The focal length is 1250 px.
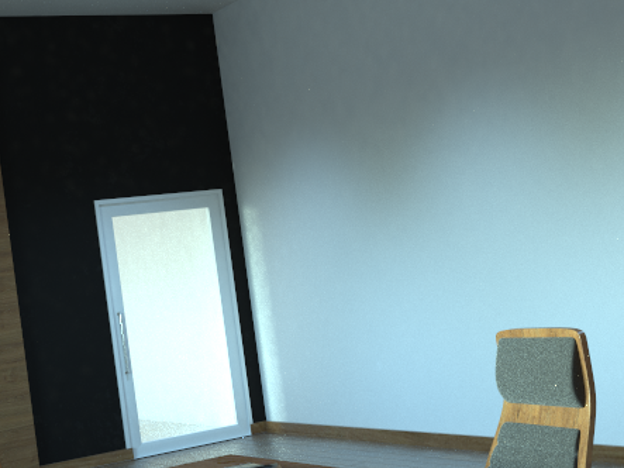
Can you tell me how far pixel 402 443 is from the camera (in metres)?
9.18

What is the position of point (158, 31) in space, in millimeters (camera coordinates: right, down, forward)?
(-1324, -1740, 10733)

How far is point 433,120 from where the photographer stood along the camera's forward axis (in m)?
8.55

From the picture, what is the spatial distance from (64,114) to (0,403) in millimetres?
2407

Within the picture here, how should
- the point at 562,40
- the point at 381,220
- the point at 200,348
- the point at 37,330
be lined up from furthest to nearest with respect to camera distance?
1. the point at 200,348
2. the point at 37,330
3. the point at 381,220
4. the point at 562,40

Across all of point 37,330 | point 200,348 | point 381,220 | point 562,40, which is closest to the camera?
point 562,40

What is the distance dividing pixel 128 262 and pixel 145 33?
1.98 m

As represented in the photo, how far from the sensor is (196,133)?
35.5 ft

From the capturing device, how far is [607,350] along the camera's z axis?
24.2ft

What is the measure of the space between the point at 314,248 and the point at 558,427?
22.0 ft

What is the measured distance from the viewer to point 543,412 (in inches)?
134

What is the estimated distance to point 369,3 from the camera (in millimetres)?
9035

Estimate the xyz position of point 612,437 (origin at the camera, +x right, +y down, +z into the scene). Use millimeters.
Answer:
(1769, 1203, 7417)

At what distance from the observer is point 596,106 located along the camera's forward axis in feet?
23.9

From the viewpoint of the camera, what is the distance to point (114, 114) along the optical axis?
34.2 ft

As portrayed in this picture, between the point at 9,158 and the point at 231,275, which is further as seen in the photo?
the point at 231,275

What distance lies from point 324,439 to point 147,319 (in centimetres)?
181

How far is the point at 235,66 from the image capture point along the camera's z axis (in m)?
10.8

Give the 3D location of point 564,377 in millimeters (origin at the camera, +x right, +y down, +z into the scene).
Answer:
(655, 372, 3266)

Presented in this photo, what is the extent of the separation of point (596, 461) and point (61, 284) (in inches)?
182

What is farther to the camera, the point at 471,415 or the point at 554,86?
the point at 471,415

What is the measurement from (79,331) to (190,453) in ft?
4.42

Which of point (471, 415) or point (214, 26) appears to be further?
point (214, 26)
